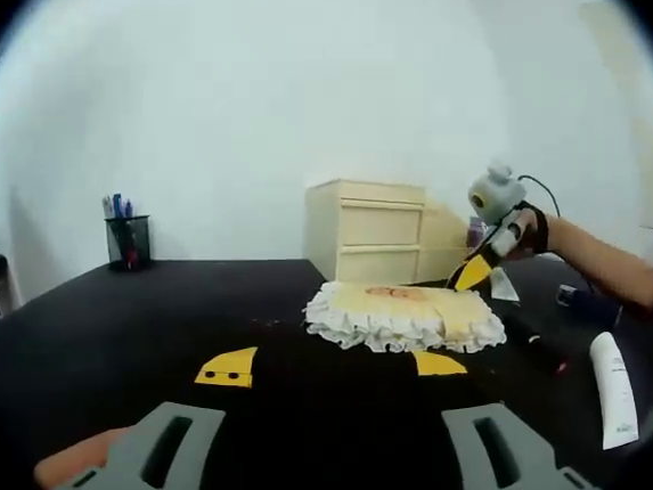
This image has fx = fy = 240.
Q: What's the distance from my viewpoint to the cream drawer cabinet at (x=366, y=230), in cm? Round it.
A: 32 cm from the camera.
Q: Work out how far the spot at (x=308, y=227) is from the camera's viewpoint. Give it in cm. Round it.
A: Roughly 47 cm from the viewpoint.
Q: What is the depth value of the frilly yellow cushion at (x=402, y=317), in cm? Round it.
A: I'd say 19 cm.
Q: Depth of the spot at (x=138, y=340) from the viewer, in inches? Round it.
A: 6 in, roughly.
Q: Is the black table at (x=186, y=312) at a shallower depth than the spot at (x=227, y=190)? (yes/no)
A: yes
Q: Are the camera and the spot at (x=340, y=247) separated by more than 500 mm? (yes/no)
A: no
